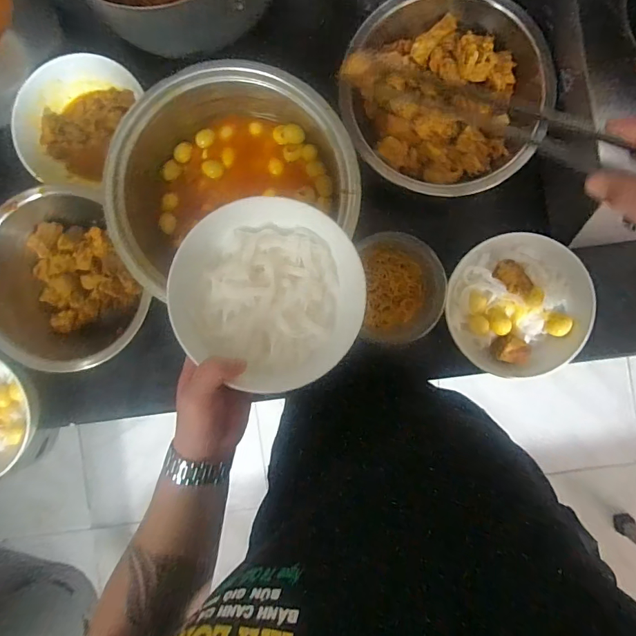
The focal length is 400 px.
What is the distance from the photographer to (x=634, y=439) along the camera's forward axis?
4.458ft

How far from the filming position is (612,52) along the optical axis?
41.2cm

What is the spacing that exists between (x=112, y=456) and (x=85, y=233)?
1.144m

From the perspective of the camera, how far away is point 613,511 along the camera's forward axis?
140.2 cm

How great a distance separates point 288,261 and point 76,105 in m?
0.388

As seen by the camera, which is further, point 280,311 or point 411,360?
point 411,360

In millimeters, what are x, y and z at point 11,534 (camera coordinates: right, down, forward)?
(-997, 692, 1358)

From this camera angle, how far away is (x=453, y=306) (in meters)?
0.511

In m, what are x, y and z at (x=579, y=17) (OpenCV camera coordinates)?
(0.278, -0.322, 0.409)

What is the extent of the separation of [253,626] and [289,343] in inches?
8.49

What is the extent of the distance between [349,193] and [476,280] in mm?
213

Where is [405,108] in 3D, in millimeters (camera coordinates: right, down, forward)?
(105, -259, 474)

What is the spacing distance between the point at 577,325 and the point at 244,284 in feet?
1.306

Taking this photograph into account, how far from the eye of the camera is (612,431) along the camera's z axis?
1.382m

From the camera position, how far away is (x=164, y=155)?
18.98 inches

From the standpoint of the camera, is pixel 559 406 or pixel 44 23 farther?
pixel 559 406

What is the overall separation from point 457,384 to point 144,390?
110.4 cm

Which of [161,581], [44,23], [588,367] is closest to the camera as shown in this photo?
[161,581]

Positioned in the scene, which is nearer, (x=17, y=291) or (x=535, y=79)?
(x=535, y=79)

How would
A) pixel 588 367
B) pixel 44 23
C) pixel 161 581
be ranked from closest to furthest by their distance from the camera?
1. pixel 161 581
2. pixel 44 23
3. pixel 588 367

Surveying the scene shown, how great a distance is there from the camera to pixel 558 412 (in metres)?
1.425

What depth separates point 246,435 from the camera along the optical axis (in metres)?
0.980

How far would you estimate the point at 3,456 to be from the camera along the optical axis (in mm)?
530
